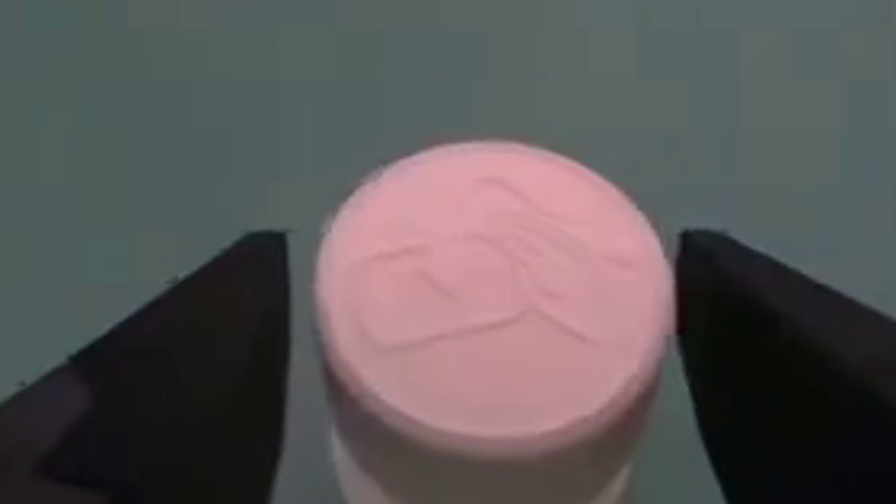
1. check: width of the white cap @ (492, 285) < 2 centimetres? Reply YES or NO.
NO
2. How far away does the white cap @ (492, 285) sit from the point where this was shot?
9.1 centimetres
